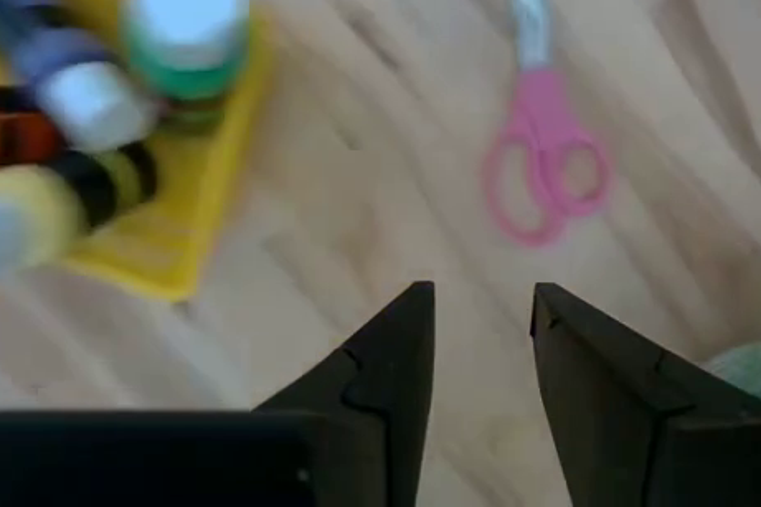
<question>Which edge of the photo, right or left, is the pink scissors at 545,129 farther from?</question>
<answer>Left</answer>
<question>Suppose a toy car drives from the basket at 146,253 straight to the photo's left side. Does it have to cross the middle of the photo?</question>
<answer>No</answer>
